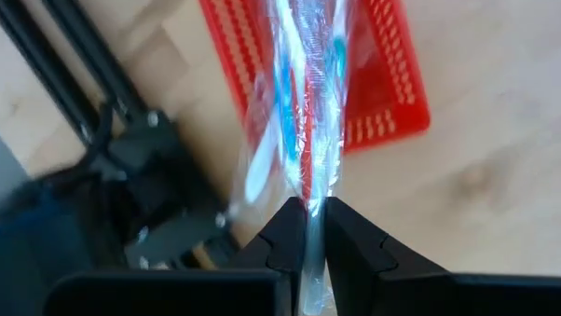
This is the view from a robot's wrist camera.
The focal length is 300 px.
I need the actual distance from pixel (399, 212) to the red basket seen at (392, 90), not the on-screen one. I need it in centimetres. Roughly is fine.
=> ~10 centimetres.
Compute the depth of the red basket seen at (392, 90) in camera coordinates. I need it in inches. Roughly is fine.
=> ~8 inches.
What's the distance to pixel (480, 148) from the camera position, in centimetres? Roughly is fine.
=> ~22 centimetres.
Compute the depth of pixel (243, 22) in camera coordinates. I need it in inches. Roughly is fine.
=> ~9 inches.
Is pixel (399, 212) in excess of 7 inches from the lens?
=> Yes.
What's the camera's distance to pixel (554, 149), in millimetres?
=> ~208 millimetres.
